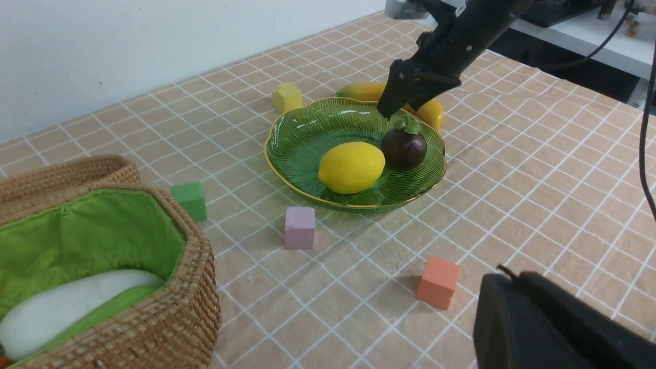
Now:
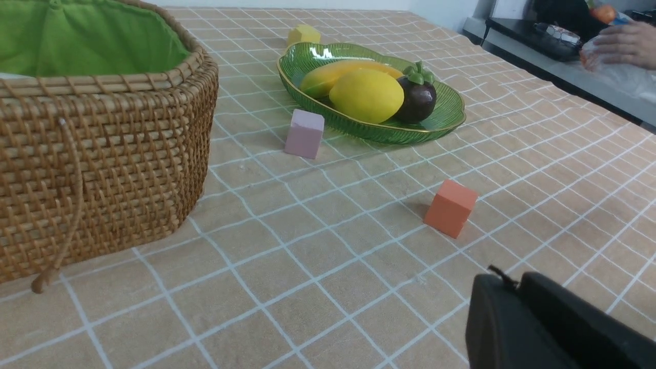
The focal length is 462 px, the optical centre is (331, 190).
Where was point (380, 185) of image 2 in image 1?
[374, 263]
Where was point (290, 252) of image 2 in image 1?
[302, 367]
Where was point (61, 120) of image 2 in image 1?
[98, 361]
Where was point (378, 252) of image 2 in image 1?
[377, 346]
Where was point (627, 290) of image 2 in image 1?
hidden
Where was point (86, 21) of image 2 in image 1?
[92, 210]
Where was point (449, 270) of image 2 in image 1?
[441, 351]
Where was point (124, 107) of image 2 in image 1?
[142, 331]
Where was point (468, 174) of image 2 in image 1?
[455, 224]
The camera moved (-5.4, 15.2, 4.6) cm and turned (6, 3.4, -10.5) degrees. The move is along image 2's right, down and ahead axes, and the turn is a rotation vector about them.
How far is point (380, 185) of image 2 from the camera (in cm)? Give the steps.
Same point in image 1: (374, 263)
Lens distortion: small
With the camera's turn undone = (374, 263) rotated by (-6, -3.4, 10.5) degrees = (328, 317)
Parallax in y = 317 - 185 = 132 px
Pixels from centre = 317 - 190 = 127 px
Depth = (focal length * move down - pixels from centre * move ahead) / parallax = (462 * 15.2 - 127 * 4.6) / 132 = (7022.4 - 584.2) / 132 = 6438.2 / 132 = 48.8 cm
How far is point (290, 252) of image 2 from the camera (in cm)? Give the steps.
Same point in image 1: (302, 367)
Lens distortion: small
With the camera's turn undone = (302, 367) rotated by (-6, -3.4, 10.5) degrees = (234, 415)
Parallax in y = 415 - 252 = 163 px
Pixels from centre = 415 - 190 = 225 px
Depth = (focal length * move down - pixels from centre * move ahead) / parallax = (462 * 15.2 - 225 * 4.6) / 163 = (7022.4 - 1035) / 163 = 5987.4 / 163 = 36.7 cm
